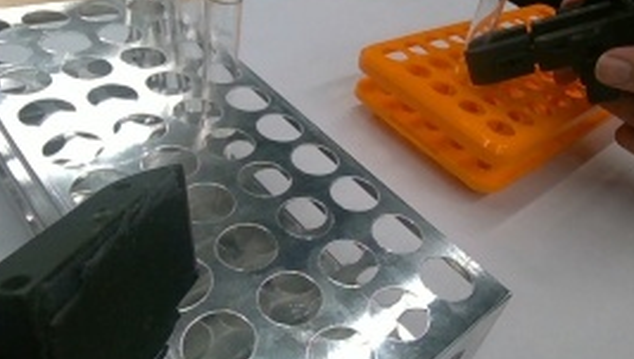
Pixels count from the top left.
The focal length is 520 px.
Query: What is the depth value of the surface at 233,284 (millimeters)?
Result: Roughly 156 mm from the viewpoint.
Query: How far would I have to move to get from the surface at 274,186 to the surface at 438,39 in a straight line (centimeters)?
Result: It's about 23.1 cm.
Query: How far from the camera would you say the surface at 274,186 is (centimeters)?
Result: Close to 19.0 cm.
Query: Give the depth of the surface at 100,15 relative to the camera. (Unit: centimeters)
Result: Somewhere near 26.4 cm.
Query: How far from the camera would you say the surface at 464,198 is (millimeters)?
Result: Approximately 313 mm.
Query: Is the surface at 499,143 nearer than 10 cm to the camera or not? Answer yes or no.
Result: no
